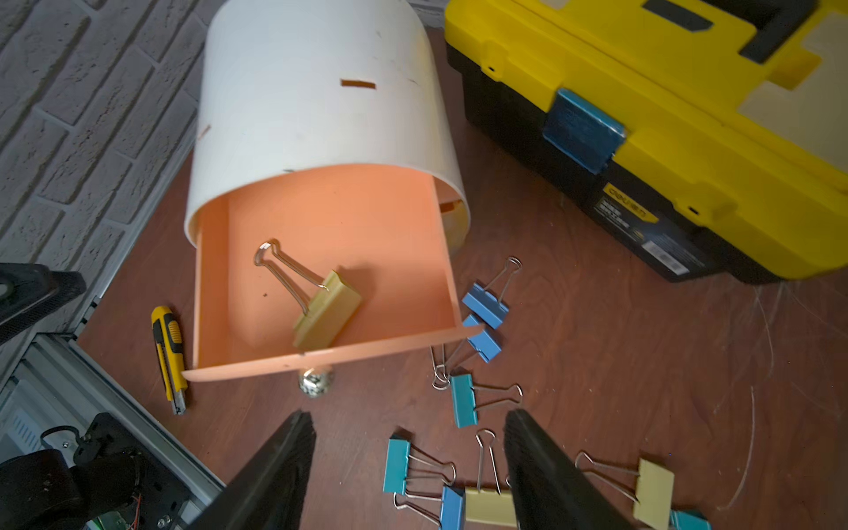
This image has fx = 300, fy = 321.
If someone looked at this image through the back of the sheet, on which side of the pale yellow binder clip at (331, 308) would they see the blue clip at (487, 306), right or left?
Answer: left
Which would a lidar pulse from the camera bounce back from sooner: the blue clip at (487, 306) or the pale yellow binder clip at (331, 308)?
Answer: the pale yellow binder clip
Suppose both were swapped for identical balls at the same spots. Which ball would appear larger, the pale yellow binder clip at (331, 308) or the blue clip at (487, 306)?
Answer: the pale yellow binder clip
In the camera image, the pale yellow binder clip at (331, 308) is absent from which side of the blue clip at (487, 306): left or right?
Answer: right
